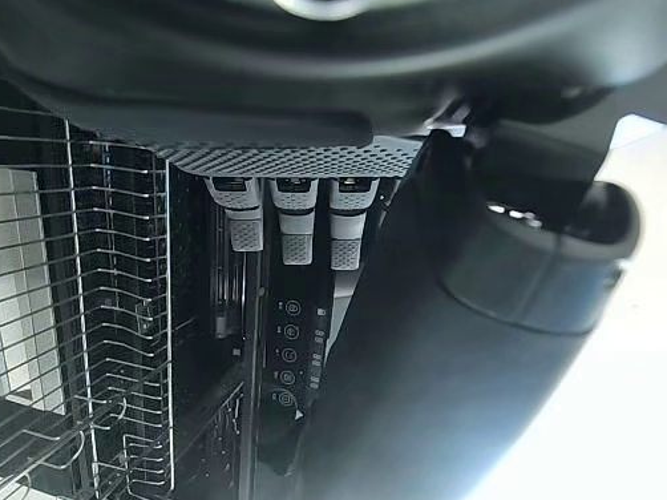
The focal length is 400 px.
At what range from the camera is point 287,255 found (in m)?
0.186

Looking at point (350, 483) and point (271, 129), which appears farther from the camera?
point (350, 483)

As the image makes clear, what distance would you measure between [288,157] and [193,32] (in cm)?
7.6

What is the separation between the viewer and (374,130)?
62 millimetres

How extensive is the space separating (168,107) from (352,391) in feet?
0.198

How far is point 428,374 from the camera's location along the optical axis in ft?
0.230

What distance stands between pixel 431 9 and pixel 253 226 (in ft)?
0.419

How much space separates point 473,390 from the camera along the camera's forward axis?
70 millimetres

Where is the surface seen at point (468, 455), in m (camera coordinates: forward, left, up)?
(0.077, -0.026, -0.039)

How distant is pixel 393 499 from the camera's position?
82 millimetres

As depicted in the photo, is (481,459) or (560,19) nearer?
(560,19)

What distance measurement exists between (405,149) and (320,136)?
0.045m

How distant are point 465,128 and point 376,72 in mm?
17

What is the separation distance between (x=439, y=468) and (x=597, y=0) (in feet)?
0.258

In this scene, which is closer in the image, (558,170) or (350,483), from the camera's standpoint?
(558,170)

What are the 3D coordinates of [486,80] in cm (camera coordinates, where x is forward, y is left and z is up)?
(5.4, -2.1, 2.3)

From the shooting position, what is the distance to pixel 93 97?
54mm

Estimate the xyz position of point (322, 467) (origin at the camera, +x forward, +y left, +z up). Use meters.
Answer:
(0.087, 0.002, -0.047)

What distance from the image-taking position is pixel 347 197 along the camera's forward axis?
15.6cm

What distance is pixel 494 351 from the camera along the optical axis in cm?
6.5

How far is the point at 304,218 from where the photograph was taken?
0.174m
